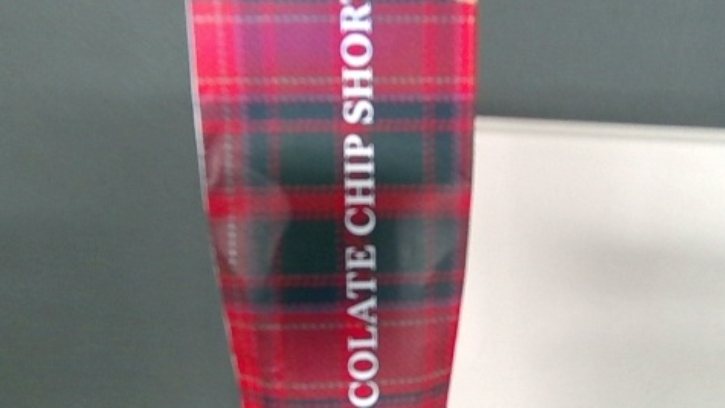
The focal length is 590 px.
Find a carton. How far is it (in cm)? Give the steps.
Location: (342, 243)
Endpoints: (215, 259), (464, 259)
Span in the image = 464 − 215 = 249 px
True span ≈ 3.3 cm
Depth = focal length × true span / span in the image = 590 × 3.3 / 249 = 7.8 cm
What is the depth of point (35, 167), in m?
0.34
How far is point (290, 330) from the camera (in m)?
0.08
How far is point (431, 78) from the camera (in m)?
0.07
